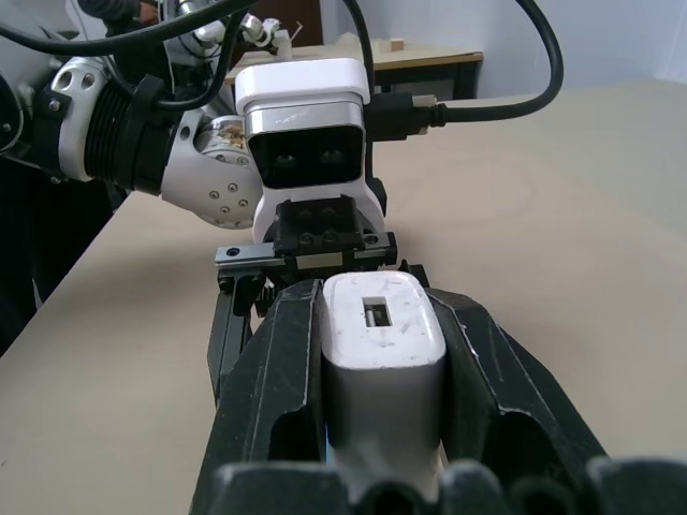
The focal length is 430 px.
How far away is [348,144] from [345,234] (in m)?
0.04

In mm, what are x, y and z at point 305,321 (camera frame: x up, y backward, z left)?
(-11, -74, 6)

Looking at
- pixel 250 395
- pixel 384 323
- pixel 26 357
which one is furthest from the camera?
pixel 26 357

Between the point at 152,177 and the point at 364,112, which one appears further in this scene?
the point at 152,177

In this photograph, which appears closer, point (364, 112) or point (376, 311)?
point (376, 311)

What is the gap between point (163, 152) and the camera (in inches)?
9.12

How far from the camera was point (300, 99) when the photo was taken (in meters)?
0.15

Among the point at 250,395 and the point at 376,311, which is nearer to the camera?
the point at 250,395

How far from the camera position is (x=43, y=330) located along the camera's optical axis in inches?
9.52

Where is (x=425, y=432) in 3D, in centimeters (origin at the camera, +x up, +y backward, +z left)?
(-3.1, -7.5, -1.5)

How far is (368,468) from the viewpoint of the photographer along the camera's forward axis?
0.08 meters

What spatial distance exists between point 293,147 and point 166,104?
0.354ft

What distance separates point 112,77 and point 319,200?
13.8cm

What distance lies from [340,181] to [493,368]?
0.417ft

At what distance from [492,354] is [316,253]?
0.11 meters

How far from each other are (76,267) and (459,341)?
0.32m

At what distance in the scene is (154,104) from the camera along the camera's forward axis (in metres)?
0.22

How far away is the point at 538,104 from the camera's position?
0.592 ft

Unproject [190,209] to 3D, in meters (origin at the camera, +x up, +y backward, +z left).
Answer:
(0.028, -0.255, 0.089)

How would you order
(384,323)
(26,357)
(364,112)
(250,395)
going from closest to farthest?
(250,395)
(384,323)
(364,112)
(26,357)

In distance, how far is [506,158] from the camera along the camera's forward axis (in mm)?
451

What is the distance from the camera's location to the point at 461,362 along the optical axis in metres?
0.07

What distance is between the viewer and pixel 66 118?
213 millimetres
